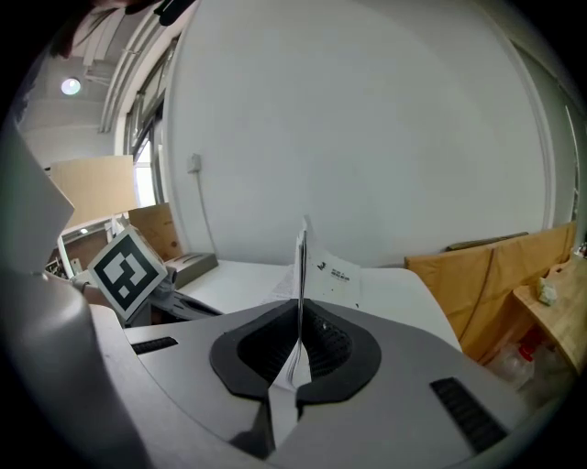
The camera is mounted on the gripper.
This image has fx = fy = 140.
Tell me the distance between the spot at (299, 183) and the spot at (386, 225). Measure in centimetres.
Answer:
32.1 cm
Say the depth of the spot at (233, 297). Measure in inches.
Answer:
11.0 in
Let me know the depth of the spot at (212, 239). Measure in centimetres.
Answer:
68.7 cm
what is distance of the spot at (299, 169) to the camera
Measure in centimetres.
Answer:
44.2 cm
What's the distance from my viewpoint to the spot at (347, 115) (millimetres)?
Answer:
343 mm
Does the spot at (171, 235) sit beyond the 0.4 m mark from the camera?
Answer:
yes
